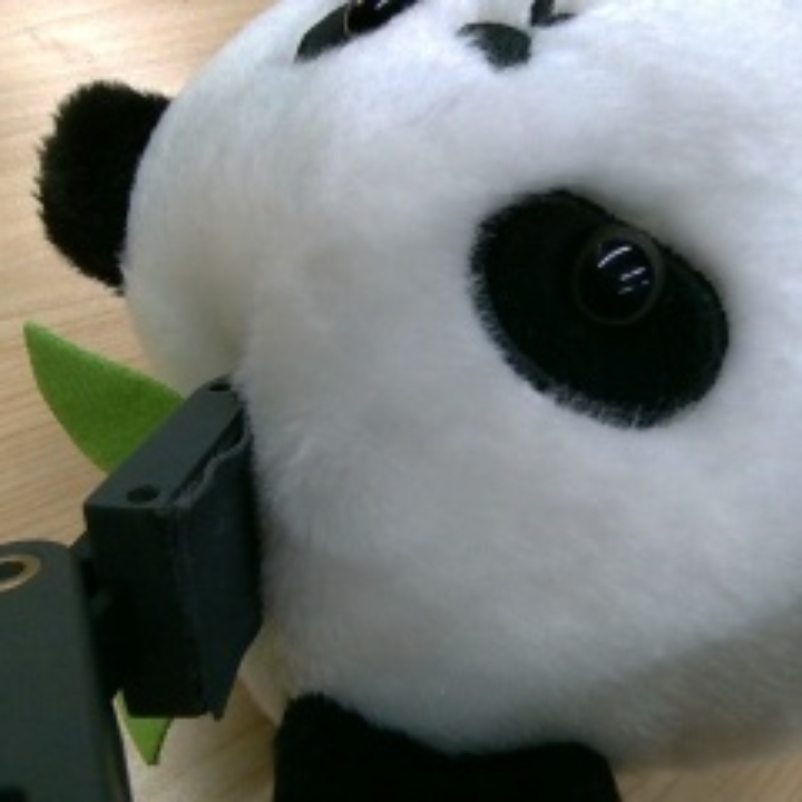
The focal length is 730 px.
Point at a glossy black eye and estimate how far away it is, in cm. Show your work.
Position in the image: (603, 312)
Opposite edges: (475, 248), (714, 377)
Size in pixels = sqrt((714 - 475)**2 + (377 - 248)**2) = 272 px
Actual size ~ 2.6 cm
Depth = focal length * actual size / size in pixels = 730 * 2.6 / 272 = 7.0 cm
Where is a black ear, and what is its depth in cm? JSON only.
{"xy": [105, 118], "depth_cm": 9.4}
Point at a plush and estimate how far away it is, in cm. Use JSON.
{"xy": [543, 238], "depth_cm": 7.0}
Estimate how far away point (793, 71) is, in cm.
6.9
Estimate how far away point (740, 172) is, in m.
0.068
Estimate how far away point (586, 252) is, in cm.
7.0
